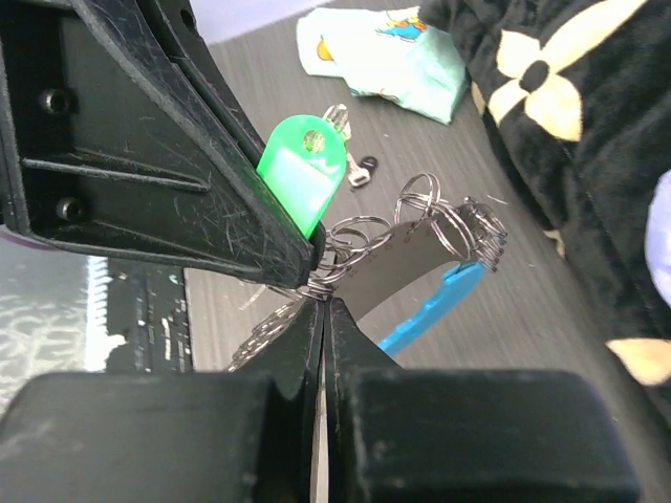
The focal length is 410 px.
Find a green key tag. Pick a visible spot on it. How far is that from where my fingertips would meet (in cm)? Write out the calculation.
Where the fingertips would meet: at (323, 305), depth ≈ 14.9 cm
Green key tag: at (304, 177), depth ≈ 10.9 cm
Ahead = object depth - fingertip depth = 10.9 - 14.9 = -4.0 cm
Right of the fingertips ≈ -0.4 cm
Down from the fingertips ≈ -3.9 cm
Straight-line distance = sqrt(ahead^2 + right^2 + down^2) = sqrt((-4.0)^2 + (-0.4)^2 + (-3.9)^2) = 5.6 cm
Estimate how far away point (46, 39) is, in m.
0.10
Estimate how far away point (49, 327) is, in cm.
50.9
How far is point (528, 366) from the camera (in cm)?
38.4
